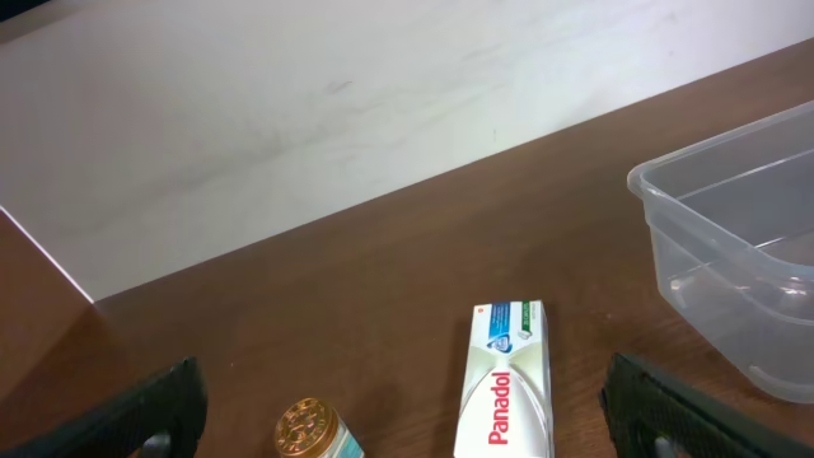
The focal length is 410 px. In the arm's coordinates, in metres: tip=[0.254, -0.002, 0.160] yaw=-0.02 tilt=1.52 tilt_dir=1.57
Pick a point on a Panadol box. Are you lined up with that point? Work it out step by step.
Panadol box: pixel (510, 381)
Where the gripper would land if lowered vertically: below the picture
Offset right in the picture ≈ 0.018 m
Offset up in the picture ≈ 0.108 m
Picture right, in the arm's axes = (cos(yaw), sin(yaw)) = (cos(-0.02), sin(-0.02)) = (1.000, -0.020)
Picture up, in the arm's axes = (-sin(yaw), cos(yaw)) = (0.020, 1.000)
Move = offset right × picture right + offset up × picture up = 0.018 × (1.000, -0.020) + 0.108 × (0.020, 1.000) = (0.020, 0.108) m
Target = tip + move = (0.254, -0.002) + (0.020, 0.108) = (0.274, 0.106) m
Distance to move = √(0.020² + 0.108²) = 0.110 m
Lined up (within 0.02 m)? 0.110 ≥ 0.02, so no
